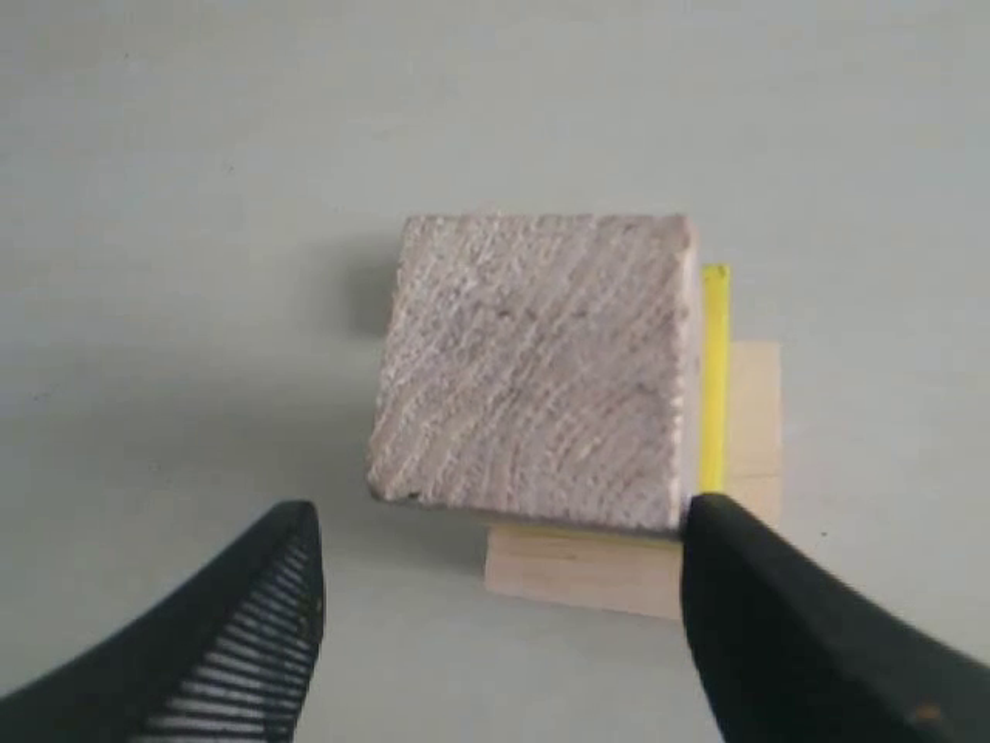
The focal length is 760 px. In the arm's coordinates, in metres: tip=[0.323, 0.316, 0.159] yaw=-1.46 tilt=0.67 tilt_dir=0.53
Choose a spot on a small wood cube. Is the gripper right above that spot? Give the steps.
Small wood cube: at (542, 393)
Where the gripper would land: (605, 547)
Gap right in the image ~ 0.006 m (measured parallel to the ground, though from here the point appears left of the landing spot)
Gap up in the image ~ 0.026 m
Image right, in the arm's axes = (cos(yaw), sin(yaw)) = (cos(-1.46), sin(-1.46)) = (0.111, -0.994)
Image up, in the arm's axes = (-sin(yaw), cos(yaw)) = (0.994, 0.111)
Move = gap right * image right + gap up * image up = 0.006 * (0.111, -0.994) + 0.026 * (0.994, 0.111) = (0.027, -0.003) m
Goal = tip + move = (0.323, 0.316) + (0.027, -0.003) = (0.350, 0.313) m
Distance to move = sqrt(0.027**2 + (-0.003)**2) = 0.027 m
Lined up (within 0.02 m)? 0.027 >= 0.02, so no
